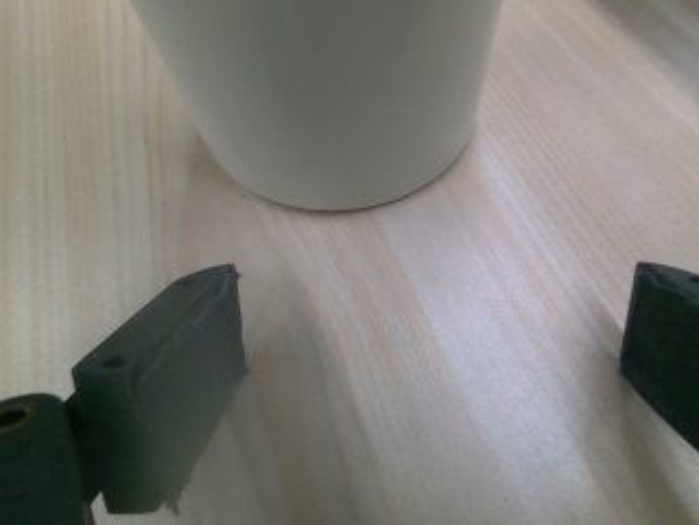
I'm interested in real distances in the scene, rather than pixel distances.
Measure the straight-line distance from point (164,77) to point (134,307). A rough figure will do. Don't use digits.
Eight centimetres

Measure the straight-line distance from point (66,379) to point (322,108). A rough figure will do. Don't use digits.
Eight centimetres

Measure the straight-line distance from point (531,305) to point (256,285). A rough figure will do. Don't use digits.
Seven centimetres

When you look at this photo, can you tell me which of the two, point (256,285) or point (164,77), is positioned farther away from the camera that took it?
Point (164,77)

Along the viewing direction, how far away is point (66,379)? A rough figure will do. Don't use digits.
Eleven centimetres

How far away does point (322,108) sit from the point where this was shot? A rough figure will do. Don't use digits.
Ten centimetres

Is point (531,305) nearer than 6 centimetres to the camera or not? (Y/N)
N

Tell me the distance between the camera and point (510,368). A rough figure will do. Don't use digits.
Ten centimetres

